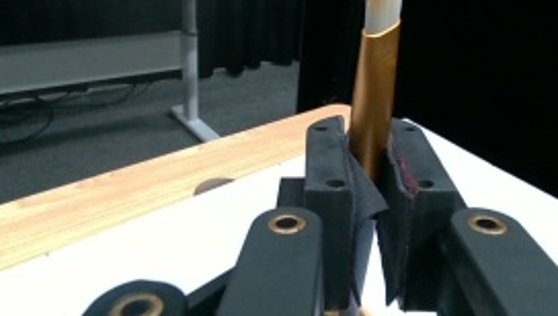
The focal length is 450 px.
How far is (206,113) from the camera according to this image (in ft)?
6.59

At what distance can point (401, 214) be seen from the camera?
8.1 centimetres

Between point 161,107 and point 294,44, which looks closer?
point 161,107

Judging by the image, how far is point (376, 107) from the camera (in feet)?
0.30

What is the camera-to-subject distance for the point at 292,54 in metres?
2.50

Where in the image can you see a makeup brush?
(374,83)

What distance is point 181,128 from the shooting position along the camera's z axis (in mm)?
1867

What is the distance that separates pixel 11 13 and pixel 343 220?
158.7 cm

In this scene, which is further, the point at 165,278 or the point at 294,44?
the point at 294,44

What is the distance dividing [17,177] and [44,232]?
132.6 cm

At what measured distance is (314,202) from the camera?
0.08 m

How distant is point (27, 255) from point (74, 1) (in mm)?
1334

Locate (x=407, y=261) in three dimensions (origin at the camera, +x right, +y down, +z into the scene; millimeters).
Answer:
(23, 19, 79)

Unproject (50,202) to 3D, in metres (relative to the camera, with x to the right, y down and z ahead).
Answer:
(-0.191, 0.037, 0.393)

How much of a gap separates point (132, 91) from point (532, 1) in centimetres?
170.2

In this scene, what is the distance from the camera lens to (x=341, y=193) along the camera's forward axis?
0.08m

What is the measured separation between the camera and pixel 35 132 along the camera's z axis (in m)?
1.75

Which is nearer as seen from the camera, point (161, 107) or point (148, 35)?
point (148, 35)
